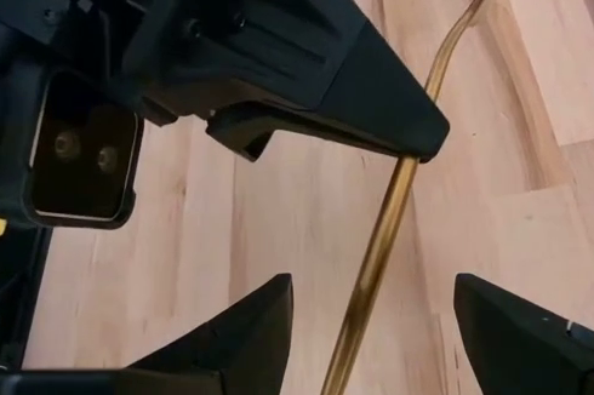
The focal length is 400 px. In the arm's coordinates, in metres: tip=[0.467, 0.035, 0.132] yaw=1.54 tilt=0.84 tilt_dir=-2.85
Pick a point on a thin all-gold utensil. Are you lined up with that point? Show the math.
Thin all-gold utensil: at (384, 230)
Spot straight below the gripper: (385, 290)
Gap right in the picture ≈ 0.001 m
Gap up in the picture ≈ 0.017 m
Picture right, in the arm's axes = (cos(yaw), sin(yaw)) = (cos(1.54), sin(1.54)) = (0.031, 1.000)
Picture up, in the arm's axes = (-sin(yaw), cos(yaw)) = (-1.000, 0.031)
Move = gap right × picture right + gap up × picture up = 0.001 × (0.031, 1.000) + 0.017 × (-1.000, 0.031) = (-0.017, 0.002) m
Target = tip + move = (0.467, 0.035) + (-0.017, 0.002) = (0.450, 0.037) m
Distance to move = √((-0.017)² + 0.002²) = 0.017 m
Lined up (within 0.02 m)? 0.017 < 0.02, so yes
